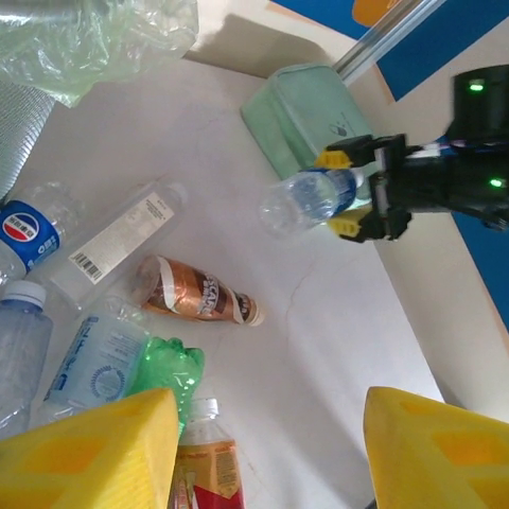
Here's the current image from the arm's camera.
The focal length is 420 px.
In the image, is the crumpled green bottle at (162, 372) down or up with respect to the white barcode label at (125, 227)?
down
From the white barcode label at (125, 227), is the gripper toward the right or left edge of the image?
right
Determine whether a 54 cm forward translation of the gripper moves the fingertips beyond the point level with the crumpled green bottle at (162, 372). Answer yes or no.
yes
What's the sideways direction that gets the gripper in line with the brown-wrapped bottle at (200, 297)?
left
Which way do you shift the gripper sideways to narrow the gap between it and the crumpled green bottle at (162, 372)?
left
